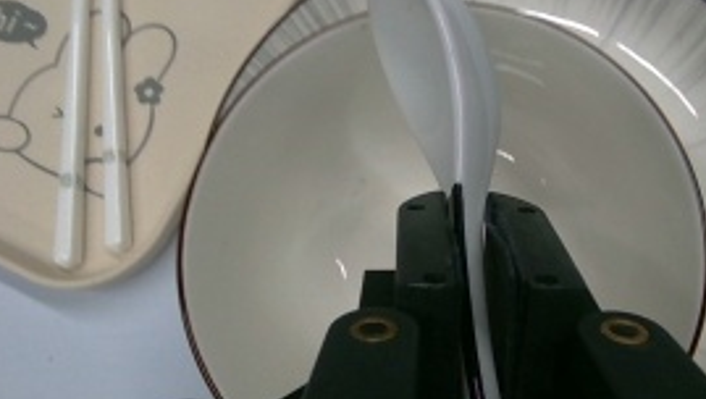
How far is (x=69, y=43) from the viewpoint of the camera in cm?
24.4

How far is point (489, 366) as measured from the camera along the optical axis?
0.281 ft

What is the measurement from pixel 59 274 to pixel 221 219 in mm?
99

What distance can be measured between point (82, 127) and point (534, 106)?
169 mm

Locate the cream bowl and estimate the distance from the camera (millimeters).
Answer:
(295,221), 164 millimeters

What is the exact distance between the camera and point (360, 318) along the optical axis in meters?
0.075

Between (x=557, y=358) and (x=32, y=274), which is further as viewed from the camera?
(x=32, y=274)

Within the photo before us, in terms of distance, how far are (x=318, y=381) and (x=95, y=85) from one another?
20.7cm

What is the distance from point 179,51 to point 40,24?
0.208 feet

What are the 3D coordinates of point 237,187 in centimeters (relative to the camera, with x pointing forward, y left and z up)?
(14.7, 2.8, 0.3)

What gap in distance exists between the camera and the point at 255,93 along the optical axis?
14.1 centimetres

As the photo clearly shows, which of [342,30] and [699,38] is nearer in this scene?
[342,30]

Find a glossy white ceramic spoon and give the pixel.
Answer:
(431, 51)

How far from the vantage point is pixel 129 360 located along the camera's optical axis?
203 mm

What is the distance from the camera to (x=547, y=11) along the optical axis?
0.655 ft

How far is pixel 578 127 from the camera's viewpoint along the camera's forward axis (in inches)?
5.70

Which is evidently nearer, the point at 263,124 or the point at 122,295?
the point at 263,124

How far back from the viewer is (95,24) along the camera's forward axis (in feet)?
0.802

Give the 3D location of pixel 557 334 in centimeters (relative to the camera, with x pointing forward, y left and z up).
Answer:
(7.5, -2.8, -1.9)
